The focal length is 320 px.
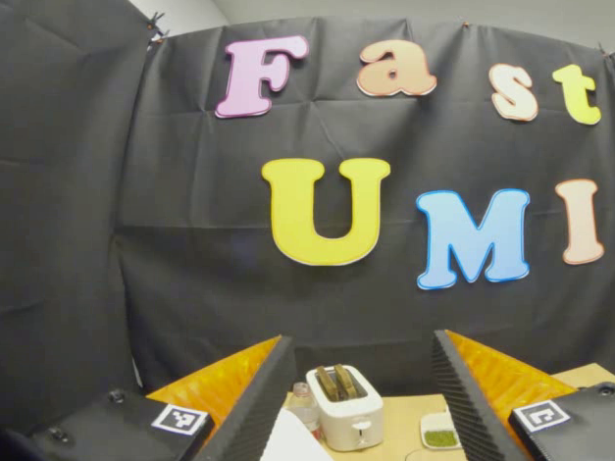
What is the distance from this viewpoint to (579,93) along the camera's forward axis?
596mm

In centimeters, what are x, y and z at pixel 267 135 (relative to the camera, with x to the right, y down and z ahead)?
(-10.7, -26.5, 75.0)

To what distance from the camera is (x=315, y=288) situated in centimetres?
73.5

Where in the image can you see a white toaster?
(346, 407)

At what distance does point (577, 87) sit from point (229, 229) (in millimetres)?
1132

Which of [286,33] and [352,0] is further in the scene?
[352,0]

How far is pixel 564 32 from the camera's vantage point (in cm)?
122.9

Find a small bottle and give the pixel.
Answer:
(302, 407)

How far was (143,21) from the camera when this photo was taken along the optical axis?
75.2cm

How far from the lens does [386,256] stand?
70.8 cm

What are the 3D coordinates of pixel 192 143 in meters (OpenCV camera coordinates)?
(-0.317, -0.254, 0.777)

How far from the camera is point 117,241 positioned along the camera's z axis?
2.639ft

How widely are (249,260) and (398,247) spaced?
357 millimetres

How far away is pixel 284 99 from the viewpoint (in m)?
0.738

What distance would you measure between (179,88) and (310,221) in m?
0.586

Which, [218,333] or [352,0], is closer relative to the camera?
[218,333]

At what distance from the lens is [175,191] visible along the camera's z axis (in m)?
0.785

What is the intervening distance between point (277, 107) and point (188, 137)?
261 millimetres
